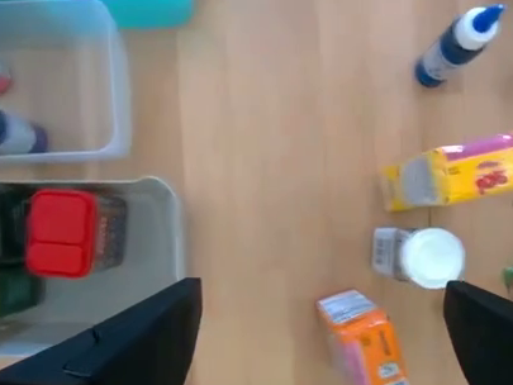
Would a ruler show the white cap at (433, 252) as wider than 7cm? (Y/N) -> N.
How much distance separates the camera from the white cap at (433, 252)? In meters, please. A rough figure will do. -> Approximately 0.30m.
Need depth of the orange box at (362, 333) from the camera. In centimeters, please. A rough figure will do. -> Approximately 28cm.
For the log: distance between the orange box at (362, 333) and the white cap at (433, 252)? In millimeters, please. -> Approximately 79mm.
